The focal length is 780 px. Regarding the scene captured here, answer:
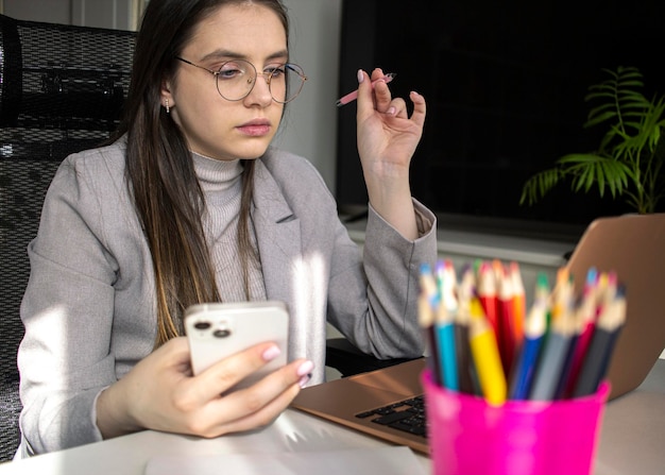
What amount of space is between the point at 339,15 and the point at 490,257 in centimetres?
128

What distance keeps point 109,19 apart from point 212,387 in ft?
9.18

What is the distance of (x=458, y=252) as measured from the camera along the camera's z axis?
2.53 m

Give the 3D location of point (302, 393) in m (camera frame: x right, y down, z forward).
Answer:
(-0.03, 0.17, 0.83)

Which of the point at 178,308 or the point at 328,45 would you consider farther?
the point at 328,45

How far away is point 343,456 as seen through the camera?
649 mm

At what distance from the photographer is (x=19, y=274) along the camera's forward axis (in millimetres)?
1271

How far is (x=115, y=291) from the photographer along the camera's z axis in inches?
43.1

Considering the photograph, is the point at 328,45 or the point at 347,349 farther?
the point at 328,45

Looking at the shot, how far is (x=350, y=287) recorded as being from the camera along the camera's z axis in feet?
4.32

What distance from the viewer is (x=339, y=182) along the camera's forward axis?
10.5ft

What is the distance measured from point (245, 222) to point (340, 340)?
0.26 m

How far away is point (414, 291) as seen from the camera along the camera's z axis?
1.23 m

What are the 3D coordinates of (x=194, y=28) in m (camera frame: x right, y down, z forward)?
(-0.21, -0.31, 1.17)

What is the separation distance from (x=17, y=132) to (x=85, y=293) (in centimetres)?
40

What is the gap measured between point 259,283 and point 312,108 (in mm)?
2022

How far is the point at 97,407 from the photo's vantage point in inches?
32.1

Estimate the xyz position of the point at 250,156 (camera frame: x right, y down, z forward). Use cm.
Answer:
(-12, -12, 117)

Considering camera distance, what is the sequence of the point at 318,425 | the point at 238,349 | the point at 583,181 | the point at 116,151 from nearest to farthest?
the point at 238,349
the point at 318,425
the point at 116,151
the point at 583,181

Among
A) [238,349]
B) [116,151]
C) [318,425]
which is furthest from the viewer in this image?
[116,151]

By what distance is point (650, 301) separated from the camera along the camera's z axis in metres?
0.77

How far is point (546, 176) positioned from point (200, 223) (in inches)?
58.7

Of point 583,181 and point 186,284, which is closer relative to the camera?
point 186,284
